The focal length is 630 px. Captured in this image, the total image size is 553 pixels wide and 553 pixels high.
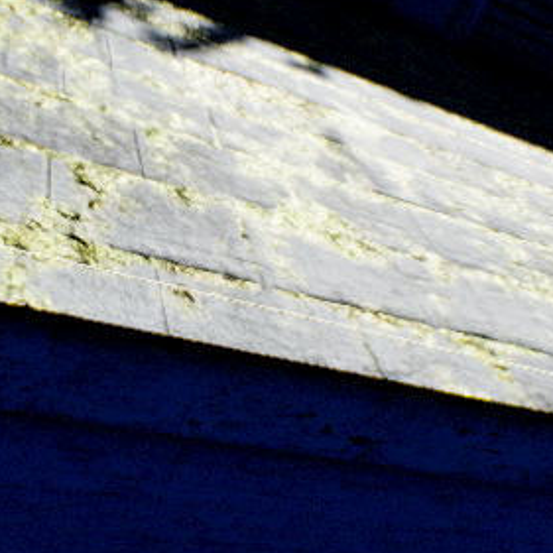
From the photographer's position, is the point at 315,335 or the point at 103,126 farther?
the point at 103,126

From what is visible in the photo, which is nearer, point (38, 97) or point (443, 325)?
point (38, 97)

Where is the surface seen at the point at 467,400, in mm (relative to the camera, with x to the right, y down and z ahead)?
(494, 326, 1875)

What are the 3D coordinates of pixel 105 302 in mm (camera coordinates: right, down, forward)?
(-372, 54, 1323)

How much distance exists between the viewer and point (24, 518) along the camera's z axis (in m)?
1.71

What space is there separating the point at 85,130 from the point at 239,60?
4.88 feet

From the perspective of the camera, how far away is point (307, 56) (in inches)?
150

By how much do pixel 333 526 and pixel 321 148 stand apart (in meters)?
1.44

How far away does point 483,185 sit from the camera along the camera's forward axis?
133 inches

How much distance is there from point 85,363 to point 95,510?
59cm

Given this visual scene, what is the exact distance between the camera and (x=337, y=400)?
179 centimetres

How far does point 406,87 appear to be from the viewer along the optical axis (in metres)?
4.36

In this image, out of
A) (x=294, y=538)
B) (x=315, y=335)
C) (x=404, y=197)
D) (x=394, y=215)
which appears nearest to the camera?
(x=315, y=335)

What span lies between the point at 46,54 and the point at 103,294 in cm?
121

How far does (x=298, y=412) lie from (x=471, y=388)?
18.1 inches

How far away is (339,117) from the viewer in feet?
10.3

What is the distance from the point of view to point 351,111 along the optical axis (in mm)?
3328

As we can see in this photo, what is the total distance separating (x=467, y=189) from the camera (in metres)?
3.21

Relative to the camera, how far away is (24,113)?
1723 millimetres

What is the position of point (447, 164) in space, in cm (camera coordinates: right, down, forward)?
(83, -58, 339)

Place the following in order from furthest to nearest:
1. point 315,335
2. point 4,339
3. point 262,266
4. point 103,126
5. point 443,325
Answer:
point 443,325 → point 103,126 → point 262,266 → point 315,335 → point 4,339

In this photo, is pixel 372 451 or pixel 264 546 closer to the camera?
pixel 372 451

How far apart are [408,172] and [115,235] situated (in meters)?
1.81
